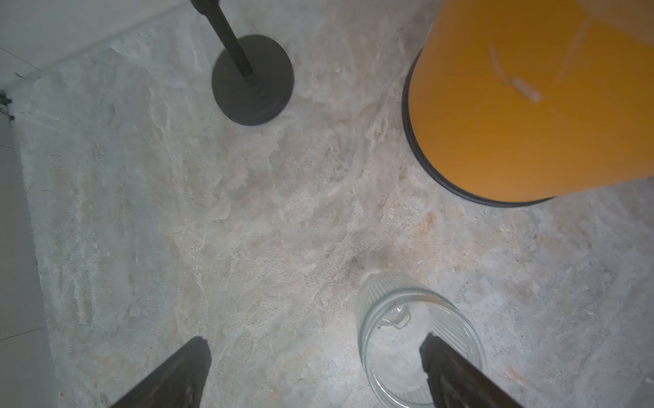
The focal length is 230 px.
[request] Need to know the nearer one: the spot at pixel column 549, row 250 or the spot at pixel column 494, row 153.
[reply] The spot at pixel column 494, row 153.
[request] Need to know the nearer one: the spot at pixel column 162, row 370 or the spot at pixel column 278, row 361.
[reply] The spot at pixel column 162, row 370.
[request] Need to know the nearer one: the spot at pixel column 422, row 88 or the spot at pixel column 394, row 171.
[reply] The spot at pixel column 422, row 88.
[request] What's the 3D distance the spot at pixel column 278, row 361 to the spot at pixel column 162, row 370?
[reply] 0.250 m.
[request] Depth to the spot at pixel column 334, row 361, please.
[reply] 0.276 m.
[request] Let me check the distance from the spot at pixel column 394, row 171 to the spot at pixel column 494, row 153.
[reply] 0.109 m.
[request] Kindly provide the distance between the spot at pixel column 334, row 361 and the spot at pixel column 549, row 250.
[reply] 0.274 m.
